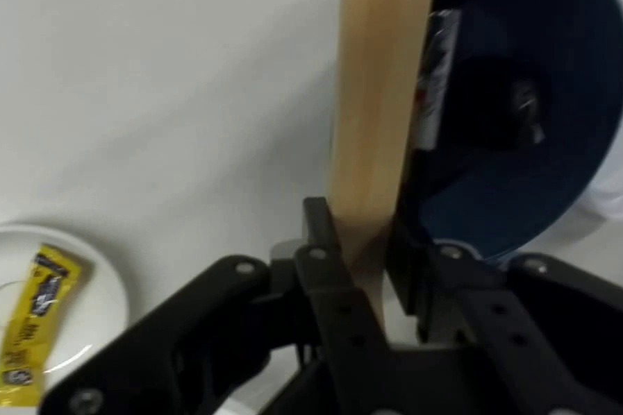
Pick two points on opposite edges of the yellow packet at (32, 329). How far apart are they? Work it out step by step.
True span ≈ 2.7 cm
Endpoints: (8, 321), (54, 336)
Apparent span = sqrt((54 - 8)^2 + (336 - 321)^2) = 48 px
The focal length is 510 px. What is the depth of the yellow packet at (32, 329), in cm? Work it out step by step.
Depth = focal length * true span / apparent span = 510 * 2.7 / 48 = 28.7 cm
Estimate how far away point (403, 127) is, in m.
0.13
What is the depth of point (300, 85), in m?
0.30
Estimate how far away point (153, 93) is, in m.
0.28
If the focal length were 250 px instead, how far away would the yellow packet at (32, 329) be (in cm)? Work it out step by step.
Depth = focal length * true span / apparent span = 250 * 2.7 / 48 = 14.1 cm
